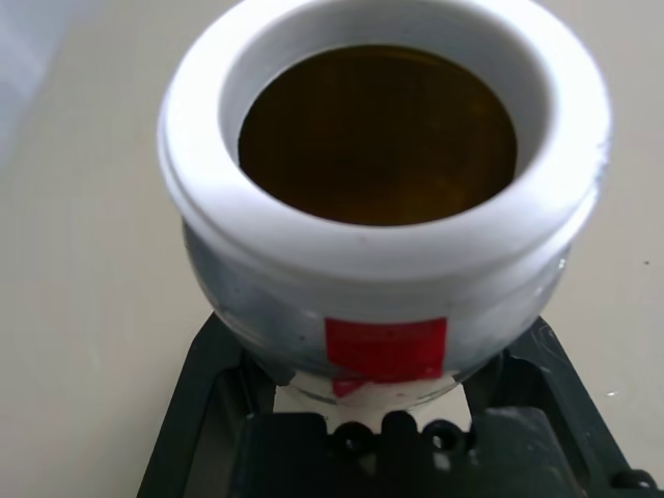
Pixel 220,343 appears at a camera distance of 0.088 m.
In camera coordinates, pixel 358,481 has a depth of 0.055 m.
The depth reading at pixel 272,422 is 0.064 m.
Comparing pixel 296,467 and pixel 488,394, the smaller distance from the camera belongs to pixel 296,467.
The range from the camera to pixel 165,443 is 0.069 m.
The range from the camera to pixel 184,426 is 0.071 m.
